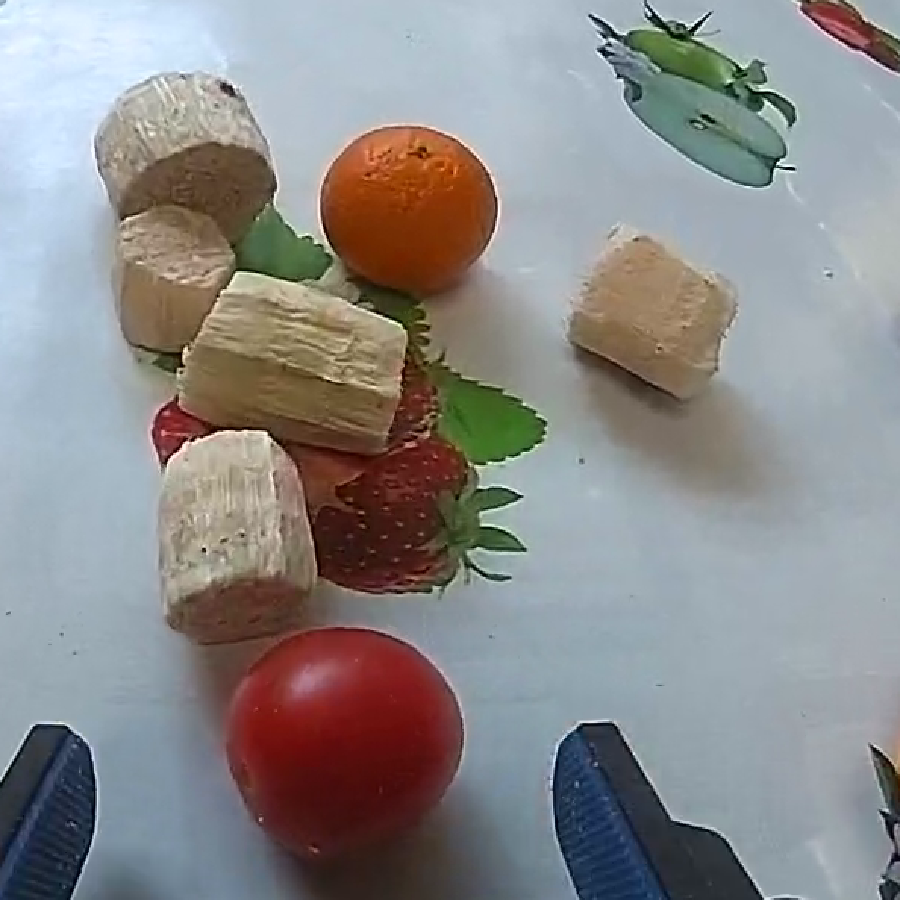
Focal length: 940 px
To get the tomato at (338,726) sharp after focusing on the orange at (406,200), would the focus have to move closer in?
yes
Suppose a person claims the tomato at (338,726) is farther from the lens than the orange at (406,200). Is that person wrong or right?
wrong
